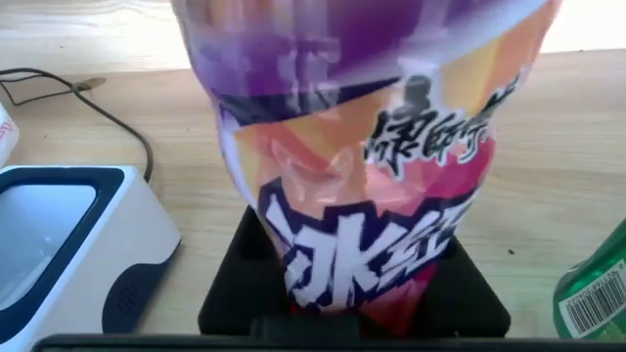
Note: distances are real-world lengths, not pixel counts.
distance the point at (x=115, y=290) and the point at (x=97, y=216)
Approximately 3.7 cm
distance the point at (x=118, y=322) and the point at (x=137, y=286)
Approximately 1.8 cm
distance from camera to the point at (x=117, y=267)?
Approximately 15.4 cm
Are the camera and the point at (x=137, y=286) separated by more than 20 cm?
No
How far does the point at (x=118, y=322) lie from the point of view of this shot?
Approximately 15.5 cm
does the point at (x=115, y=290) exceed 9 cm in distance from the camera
Yes
